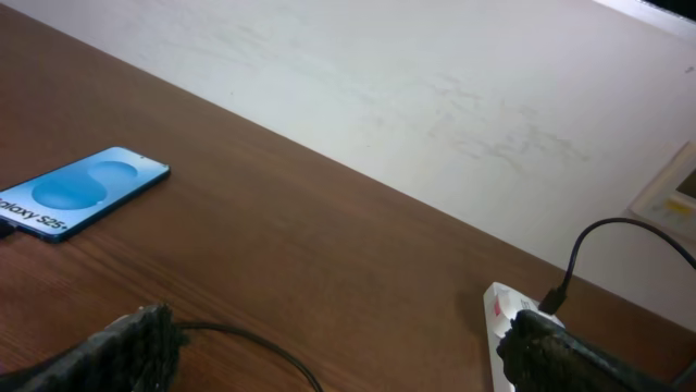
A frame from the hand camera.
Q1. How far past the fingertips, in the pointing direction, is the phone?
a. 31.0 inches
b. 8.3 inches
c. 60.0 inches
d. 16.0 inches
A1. b

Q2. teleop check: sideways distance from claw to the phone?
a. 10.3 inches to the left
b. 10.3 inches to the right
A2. a

